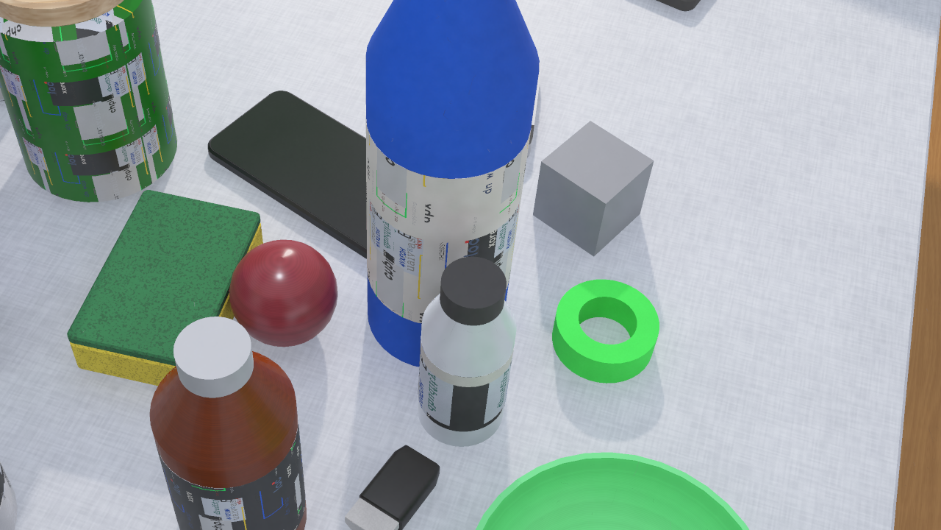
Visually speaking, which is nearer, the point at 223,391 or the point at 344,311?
the point at 223,391

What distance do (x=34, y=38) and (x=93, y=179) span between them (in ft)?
0.338

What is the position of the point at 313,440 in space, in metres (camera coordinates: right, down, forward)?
(-0.080, 0.090, 0.607)

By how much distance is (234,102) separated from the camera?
0.757m

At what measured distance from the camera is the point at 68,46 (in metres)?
0.600

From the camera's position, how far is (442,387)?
1.876 feet

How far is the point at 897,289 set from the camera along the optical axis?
694mm

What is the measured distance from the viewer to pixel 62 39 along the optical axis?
23.49 inches

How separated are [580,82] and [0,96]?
369 mm

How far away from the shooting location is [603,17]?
83.3 cm

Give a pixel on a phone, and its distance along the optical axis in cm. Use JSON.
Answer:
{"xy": [301, 163], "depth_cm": 71.6}

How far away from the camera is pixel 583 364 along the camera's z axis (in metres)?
0.633

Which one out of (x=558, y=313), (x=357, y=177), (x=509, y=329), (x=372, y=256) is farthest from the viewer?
(x=357, y=177)

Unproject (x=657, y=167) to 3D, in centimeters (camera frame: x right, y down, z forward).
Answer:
(11.7, -6.1, 74.4)

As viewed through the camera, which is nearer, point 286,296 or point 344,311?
point 286,296

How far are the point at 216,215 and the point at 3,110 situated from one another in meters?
0.185

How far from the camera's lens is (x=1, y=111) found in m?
0.739

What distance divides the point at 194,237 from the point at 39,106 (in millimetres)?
106
